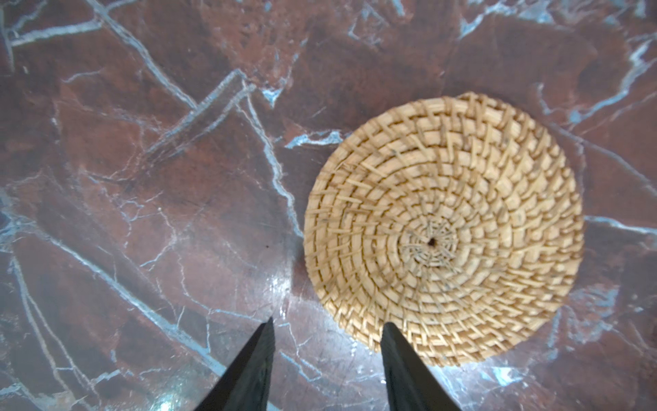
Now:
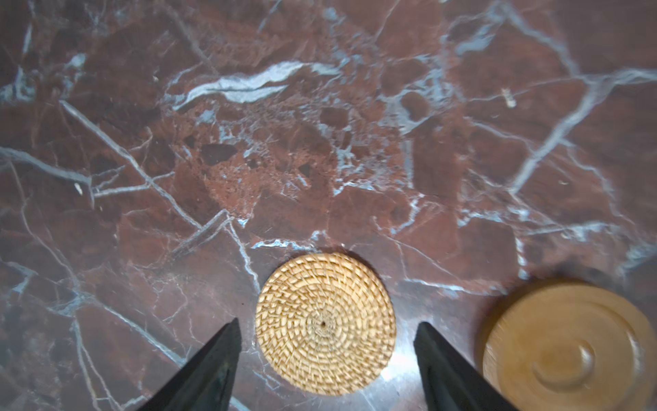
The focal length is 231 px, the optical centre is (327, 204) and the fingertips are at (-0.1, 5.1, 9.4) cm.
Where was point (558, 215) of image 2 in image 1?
out of view
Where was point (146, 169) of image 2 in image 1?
out of view
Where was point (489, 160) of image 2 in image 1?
out of view
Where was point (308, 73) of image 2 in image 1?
out of view
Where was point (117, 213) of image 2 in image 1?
[52, 79]
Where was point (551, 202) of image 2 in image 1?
out of view
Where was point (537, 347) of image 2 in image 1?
out of view
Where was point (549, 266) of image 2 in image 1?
out of view
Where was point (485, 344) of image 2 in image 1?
out of view
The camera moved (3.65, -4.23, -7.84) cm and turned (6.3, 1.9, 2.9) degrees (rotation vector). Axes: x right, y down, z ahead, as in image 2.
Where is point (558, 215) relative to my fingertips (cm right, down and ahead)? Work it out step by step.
In image 1: out of view, so can't triangulate
Depth by eye ~ 15.5 cm
Right of the camera = (x - centre x) * depth / focal length = (558 - 327) * 15.5 / 231 = 15.5 cm
Down from the camera = (y - centre y) * depth / focal length = (215 - 204) * 15.5 / 231 = 0.7 cm
From the fingertips = (right, down, depth) - fingertips = (15.5, 0.7, 15.5) - (-0.1, 5.1, 9.4) = (15.6, -4.4, 6.1) cm
If I closed now, would that point be between the fingertips? no
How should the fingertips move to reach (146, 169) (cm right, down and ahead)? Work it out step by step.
In image 1: out of view, so can't triangulate
Depth by eye ~ 17.8 cm
Right of the camera ~ -14.0 cm
Down from the camera ~ -2.5 cm
From the fingertips = (right, down, depth) - fingertips = (-14.0, -2.5, 17.8) - (-0.1, 5.1, 9.4) = (-13.9, -7.6, 8.4) cm
If I closed now, would that point be between the fingertips? no
